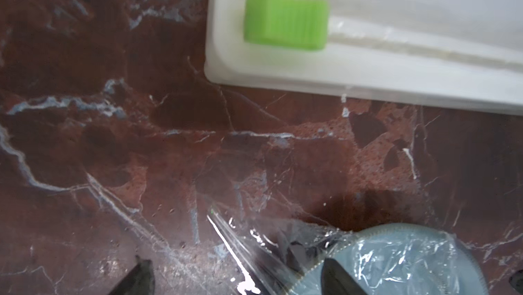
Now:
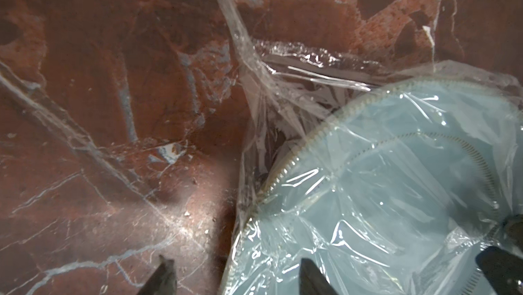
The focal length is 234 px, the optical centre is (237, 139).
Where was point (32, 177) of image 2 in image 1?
[124, 274]
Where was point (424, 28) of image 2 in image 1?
[404, 149]
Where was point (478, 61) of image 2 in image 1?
[447, 168]
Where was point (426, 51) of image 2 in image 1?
[407, 165]
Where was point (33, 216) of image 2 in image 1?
out of view
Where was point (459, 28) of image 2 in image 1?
[430, 147]
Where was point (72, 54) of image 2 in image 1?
[162, 188]
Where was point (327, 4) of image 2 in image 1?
[333, 141]
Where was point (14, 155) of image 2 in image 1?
[114, 259]
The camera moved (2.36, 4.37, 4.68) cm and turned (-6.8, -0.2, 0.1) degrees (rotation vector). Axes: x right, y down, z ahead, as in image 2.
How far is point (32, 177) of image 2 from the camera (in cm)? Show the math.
In image 1: (124, 274)
Lens distortion: small, but non-square pixels can throw off triangulation
Estimated depth ≈ 10.4 cm
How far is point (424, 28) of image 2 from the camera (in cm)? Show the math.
In image 1: (404, 149)
Lens distortion: small, but non-square pixels can throw off triangulation
Estimated depth ≈ 12.9 cm
